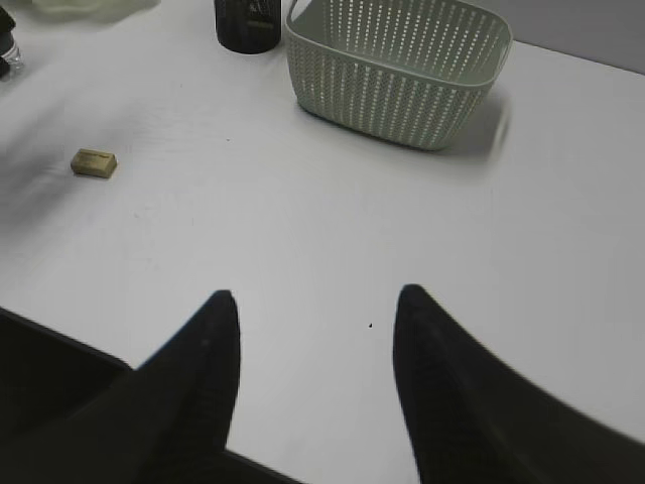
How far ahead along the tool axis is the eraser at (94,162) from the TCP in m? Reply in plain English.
Approx. 0.329 m.

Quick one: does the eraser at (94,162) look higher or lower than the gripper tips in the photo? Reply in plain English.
In the photo, the eraser at (94,162) appears higher than the gripper tips.

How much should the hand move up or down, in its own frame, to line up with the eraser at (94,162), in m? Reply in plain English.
Shift 0.060 m down.

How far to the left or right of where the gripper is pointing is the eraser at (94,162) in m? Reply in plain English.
Roughly 0.193 m to the left.

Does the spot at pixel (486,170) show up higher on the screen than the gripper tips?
Yes.

